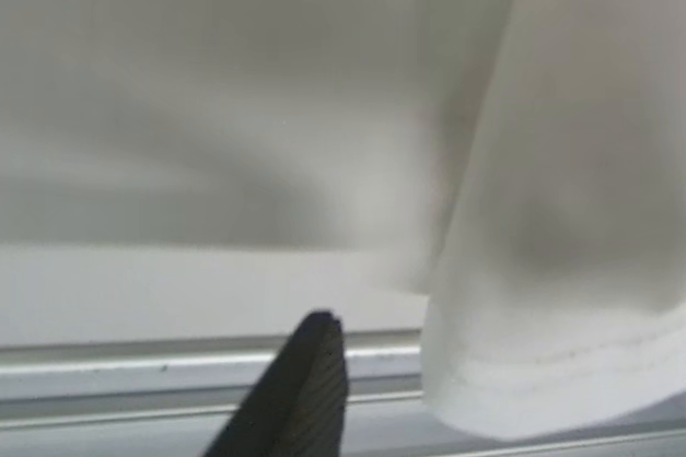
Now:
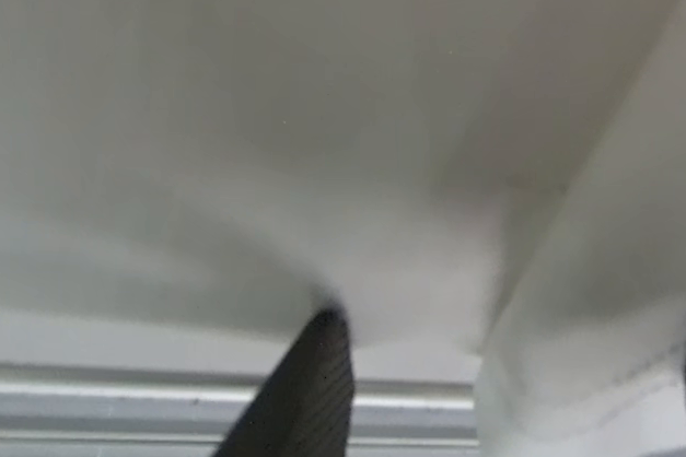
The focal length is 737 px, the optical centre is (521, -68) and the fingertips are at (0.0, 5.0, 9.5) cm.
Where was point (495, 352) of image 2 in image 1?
[440, 297]
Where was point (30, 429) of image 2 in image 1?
[17, 415]
